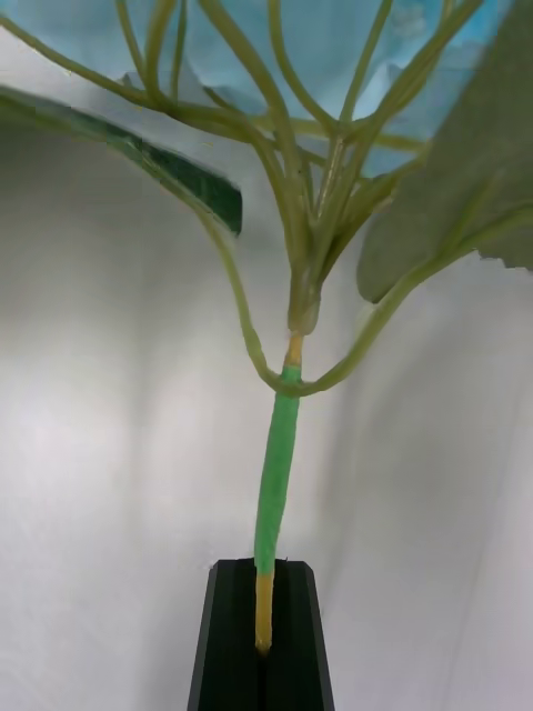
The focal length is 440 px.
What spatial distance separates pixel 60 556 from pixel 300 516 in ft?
0.22

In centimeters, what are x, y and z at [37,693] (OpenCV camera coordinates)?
(-6.3, 9.5, 12.1)

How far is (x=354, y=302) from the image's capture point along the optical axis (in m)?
0.12

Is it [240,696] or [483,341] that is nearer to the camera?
[240,696]

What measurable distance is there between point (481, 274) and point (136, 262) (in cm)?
9.9

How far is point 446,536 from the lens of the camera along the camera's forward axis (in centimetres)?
13.2

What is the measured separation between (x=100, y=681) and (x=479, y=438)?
131mm

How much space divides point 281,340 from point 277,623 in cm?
6.8

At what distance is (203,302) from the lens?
4.69 inches

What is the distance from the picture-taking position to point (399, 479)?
12.9cm

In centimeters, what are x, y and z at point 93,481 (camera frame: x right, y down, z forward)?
(-4.7, 3.4, 11.9)

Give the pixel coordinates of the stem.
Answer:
(277,467)

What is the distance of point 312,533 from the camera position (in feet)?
0.41

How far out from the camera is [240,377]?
0.399ft

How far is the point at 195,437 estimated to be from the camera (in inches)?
4.77

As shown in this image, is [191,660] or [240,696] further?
[191,660]

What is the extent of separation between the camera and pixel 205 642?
0.08 metres
